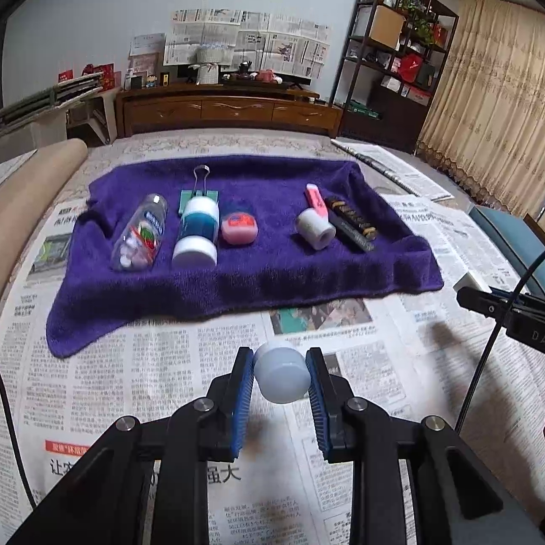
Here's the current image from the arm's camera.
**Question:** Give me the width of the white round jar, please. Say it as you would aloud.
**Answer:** two centimetres

